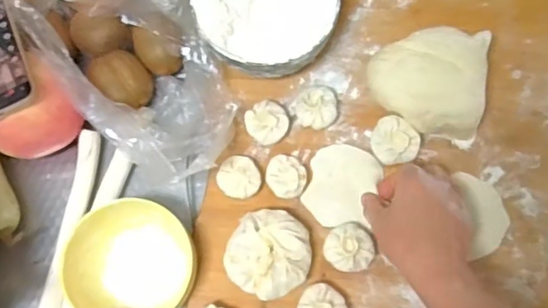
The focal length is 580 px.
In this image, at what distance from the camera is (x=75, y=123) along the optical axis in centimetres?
56.2

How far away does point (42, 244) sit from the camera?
22.29 inches

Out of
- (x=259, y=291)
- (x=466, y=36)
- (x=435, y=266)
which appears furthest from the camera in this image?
(x=466, y=36)

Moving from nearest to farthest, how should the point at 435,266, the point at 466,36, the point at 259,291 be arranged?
1. the point at 435,266
2. the point at 259,291
3. the point at 466,36

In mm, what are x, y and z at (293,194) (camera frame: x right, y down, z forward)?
(18, 37, 532)

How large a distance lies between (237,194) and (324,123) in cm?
10.6

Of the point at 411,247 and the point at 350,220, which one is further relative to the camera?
the point at 350,220

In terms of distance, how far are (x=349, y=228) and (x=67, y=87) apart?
28.2 cm

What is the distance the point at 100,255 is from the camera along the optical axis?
524 millimetres

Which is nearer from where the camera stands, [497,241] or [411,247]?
[411,247]

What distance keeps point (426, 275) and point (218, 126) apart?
0.225 metres

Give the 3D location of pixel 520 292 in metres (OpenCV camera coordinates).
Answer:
(0.219, 0.123, 0.520)

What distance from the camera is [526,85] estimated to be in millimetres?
579

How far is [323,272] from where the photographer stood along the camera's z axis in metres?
0.527

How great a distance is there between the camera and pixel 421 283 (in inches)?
17.18

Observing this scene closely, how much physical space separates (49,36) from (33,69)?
3.2cm

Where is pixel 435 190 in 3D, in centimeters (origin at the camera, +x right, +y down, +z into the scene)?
(13.0, 2.9, 47.0)

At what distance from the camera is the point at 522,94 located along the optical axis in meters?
0.574

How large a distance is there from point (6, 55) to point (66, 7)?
0.119m

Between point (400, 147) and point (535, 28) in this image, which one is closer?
point (400, 147)

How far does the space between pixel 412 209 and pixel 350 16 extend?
9.42 inches

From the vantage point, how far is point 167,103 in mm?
575

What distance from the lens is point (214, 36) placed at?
1.759ft
